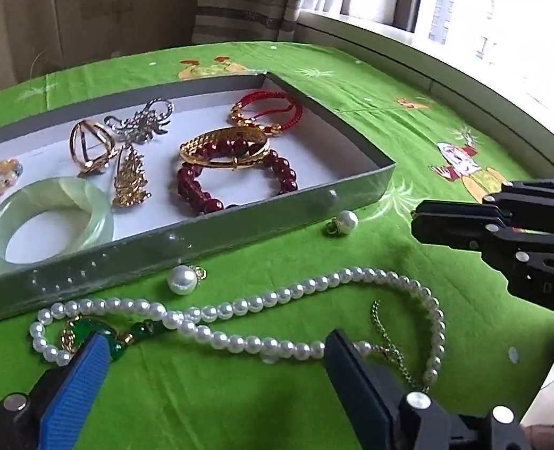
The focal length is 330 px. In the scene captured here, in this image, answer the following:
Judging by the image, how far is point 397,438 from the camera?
6.5cm

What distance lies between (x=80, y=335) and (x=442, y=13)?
119.8 centimetres

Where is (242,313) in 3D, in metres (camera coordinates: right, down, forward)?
(-0.015, 0.040, 0.145)

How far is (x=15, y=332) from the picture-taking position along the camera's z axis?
11.2 centimetres

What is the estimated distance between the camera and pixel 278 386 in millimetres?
125

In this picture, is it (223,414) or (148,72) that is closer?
(223,414)

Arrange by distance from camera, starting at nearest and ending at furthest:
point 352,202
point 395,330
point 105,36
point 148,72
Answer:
point 395,330, point 352,202, point 148,72, point 105,36

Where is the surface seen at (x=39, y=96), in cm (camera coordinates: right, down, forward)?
(-28.6, -17.1, 30.7)

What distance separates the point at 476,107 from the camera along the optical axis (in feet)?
1.42

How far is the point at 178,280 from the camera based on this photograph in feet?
0.47

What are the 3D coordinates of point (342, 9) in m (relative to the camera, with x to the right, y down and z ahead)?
(0.216, -0.613, 0.785)

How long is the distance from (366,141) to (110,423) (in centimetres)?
22.8

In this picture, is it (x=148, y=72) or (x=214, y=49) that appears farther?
(x=214, y=49)

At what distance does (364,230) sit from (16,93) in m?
0.46

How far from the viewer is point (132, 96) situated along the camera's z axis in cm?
24.5

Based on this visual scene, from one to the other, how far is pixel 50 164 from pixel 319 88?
305 millimetres

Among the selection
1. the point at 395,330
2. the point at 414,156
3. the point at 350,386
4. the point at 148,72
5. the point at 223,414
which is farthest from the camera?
the point at 148,72

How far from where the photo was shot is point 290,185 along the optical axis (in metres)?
0.20

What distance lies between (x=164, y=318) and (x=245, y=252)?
60mm

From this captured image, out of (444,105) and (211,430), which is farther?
(444,105)

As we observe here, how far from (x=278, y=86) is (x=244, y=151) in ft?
0.34

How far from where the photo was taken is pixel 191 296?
14.8 centimetres

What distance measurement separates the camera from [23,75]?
2.532 ft
